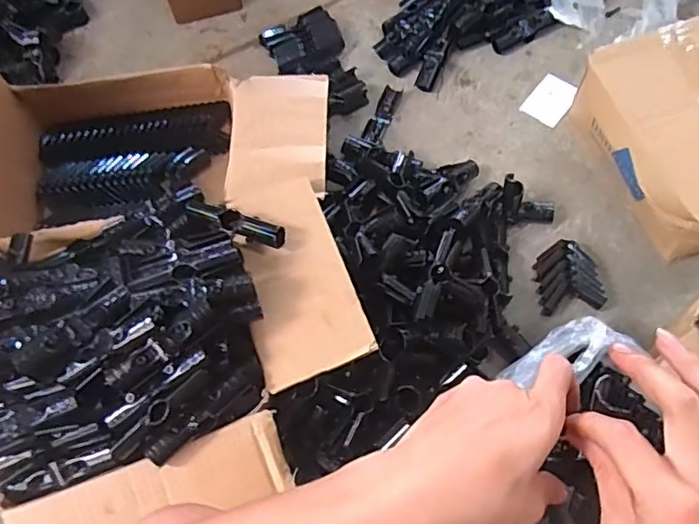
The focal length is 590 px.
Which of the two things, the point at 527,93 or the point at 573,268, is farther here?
the point at 527,93

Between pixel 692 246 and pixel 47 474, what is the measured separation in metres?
0.873

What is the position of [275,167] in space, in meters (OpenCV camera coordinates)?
(-0.100, -0.129, 0.802)

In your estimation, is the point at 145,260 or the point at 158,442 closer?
the point at 158,442

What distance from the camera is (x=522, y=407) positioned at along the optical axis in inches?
13.30

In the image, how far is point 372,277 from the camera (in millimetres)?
748

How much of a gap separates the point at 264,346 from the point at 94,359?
7.14 inches

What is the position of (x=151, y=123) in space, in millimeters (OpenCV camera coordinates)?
(-321, -226, 972)

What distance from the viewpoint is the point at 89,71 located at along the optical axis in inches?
42.74

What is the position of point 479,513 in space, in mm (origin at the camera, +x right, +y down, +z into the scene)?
(68, 132, 303)

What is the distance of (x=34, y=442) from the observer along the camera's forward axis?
25.73 inches

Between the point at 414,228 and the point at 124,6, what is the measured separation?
2.439 feet

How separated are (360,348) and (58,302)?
0.349m

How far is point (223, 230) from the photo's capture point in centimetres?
73.5

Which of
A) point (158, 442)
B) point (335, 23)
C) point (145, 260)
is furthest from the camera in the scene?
point (335, 23)

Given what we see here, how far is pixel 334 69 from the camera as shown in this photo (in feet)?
3.400

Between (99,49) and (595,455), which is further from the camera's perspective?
(99,49)

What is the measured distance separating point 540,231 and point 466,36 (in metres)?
0.394

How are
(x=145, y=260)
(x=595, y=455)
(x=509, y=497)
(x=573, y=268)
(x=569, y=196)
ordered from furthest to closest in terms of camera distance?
(x=569, y=196)
(x=573, y=268)
(x=145, y=260)
(x=595, y=455)
(x=509, y=497)

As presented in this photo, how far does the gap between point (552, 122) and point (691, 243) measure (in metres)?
0.298

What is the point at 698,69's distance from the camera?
809 millimetres

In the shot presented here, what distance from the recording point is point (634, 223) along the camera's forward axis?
870 millimetres

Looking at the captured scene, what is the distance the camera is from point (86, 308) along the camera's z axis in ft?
2.111
